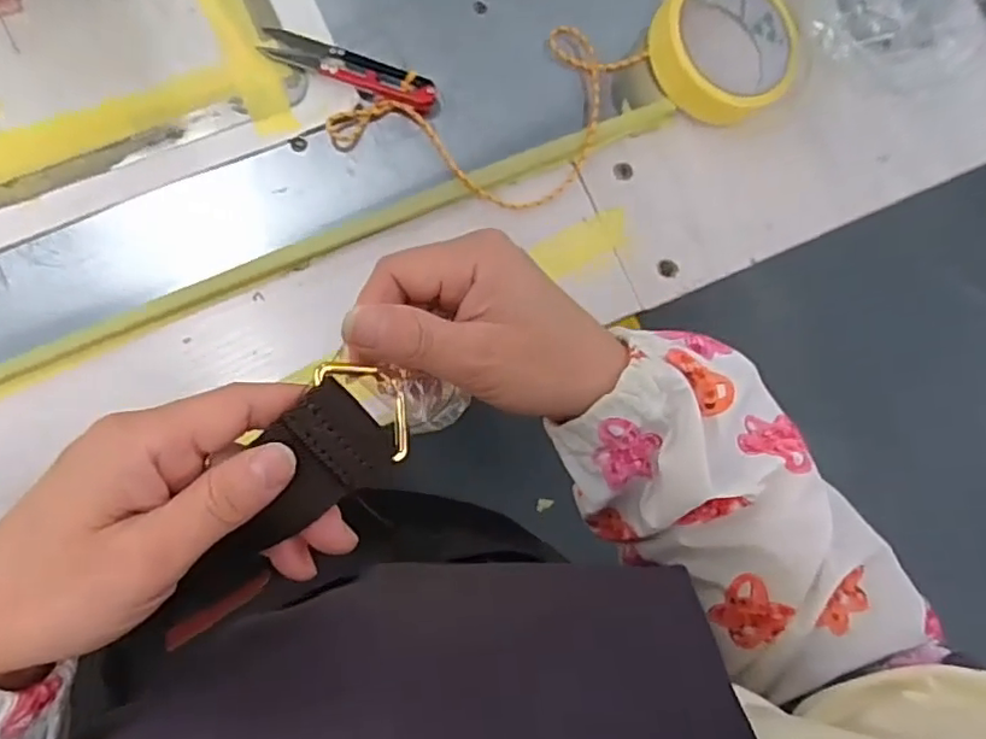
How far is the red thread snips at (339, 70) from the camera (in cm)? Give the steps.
Opposite edges: (263, 42), (439, 103)
True size ≈ 11.0 cm
Size in the image = √((439 − 263)² + (103 − 42)²) = 186 px
Focal length ≈ 690 px
Depth = focal length × true size / size in the image = 690 × 11.0 / 186 = 40.8 cm
